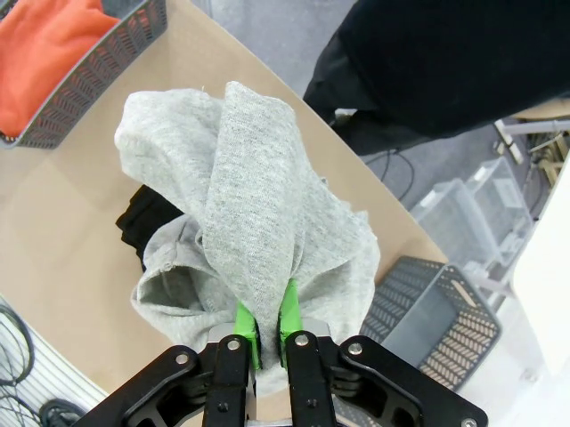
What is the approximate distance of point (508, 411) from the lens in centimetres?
111.9

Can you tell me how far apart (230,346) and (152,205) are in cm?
31.9

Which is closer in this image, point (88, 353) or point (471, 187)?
point (88, 353)

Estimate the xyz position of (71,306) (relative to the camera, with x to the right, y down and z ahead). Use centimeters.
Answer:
(-34.9, 14.2, 43.7)

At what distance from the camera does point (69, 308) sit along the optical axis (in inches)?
17.17

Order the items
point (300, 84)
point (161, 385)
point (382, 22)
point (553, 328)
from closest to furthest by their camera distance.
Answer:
point (161, 385), point (382, 22), point (553, 328), point (300, 84)

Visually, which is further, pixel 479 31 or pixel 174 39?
pixel 174 39

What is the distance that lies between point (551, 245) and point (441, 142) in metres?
1.01

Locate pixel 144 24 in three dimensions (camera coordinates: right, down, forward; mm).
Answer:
(-194, -270, 361)

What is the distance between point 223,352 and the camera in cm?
9.7

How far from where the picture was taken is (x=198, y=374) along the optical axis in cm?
9.2

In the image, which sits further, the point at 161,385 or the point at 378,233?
the point at 378,233

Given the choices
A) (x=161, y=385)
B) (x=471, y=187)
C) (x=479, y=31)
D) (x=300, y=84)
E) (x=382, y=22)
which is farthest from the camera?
(x=471, y=187)

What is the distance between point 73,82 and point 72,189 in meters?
0.17

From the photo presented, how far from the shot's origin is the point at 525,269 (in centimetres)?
62.8

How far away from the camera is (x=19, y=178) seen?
0.40 metres

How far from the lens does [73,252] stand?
1.419 ft

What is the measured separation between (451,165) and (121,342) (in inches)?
66.03

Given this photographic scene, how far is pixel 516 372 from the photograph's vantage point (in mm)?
1251

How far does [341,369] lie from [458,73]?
433 millimetres

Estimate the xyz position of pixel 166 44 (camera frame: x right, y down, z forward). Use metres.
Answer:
(-0.186, -0.277, 0.435)

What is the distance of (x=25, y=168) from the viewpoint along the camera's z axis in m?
0.40
